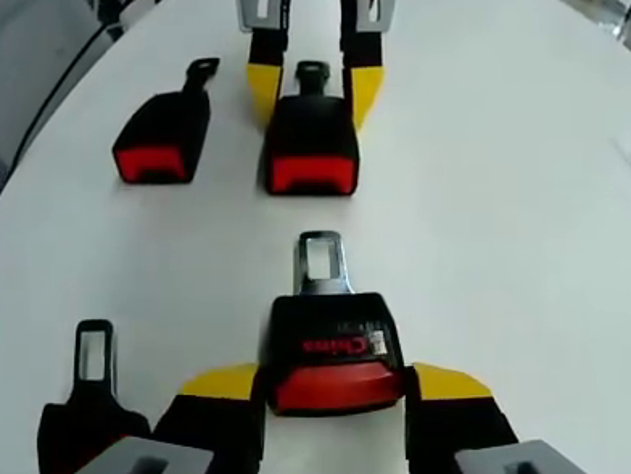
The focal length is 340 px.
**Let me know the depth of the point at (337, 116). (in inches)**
7.4 in

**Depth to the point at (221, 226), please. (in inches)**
7.1 in

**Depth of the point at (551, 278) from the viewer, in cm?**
16.9 cm

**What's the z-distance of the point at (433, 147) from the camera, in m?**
0.222 m

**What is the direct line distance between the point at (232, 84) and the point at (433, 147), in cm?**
16.8 cm

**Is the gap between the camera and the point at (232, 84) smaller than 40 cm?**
yes

